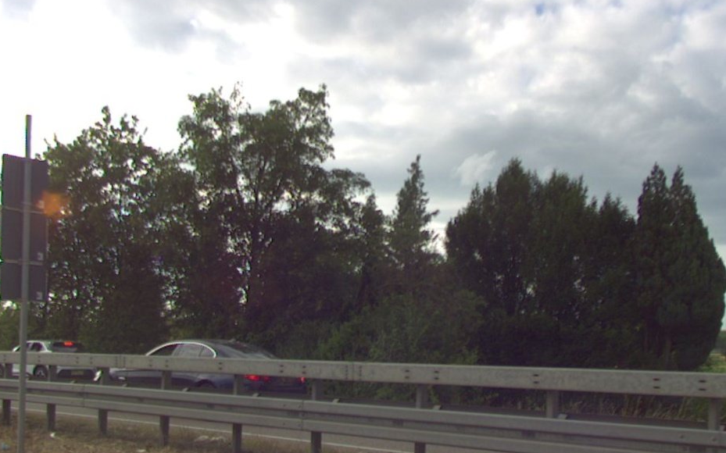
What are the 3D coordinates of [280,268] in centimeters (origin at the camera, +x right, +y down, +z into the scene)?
(-272, 134, 2547)

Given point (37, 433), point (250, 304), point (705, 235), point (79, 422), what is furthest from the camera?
point (250, 304)

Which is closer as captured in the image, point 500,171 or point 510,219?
point 510,219

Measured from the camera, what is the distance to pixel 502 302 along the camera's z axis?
2717cm

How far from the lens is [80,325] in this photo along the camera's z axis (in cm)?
3220

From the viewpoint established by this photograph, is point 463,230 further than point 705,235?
Yes

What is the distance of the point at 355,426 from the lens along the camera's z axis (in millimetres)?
7490

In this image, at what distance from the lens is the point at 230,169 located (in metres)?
26.0

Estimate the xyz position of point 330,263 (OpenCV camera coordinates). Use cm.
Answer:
(-105, 119, 2550)

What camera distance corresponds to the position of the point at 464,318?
22.2 m

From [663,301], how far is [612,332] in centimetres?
174

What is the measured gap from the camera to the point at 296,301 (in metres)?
26.1

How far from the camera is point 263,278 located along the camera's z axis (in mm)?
26102

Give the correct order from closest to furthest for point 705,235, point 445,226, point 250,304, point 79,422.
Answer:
point 79,422, point 705,235, point 250,304, point 445,226

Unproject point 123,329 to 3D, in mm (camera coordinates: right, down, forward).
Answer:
(-9782, 4048, 31142)

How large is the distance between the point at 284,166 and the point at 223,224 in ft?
10.8

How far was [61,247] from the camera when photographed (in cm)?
3279

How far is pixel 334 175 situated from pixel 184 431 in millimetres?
17741

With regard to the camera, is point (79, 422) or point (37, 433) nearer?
point (37, 433)

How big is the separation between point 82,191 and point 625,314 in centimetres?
2313

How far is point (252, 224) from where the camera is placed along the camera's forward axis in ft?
89.7

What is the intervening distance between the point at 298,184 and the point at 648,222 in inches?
445

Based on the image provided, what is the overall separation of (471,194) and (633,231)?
19.4 feet
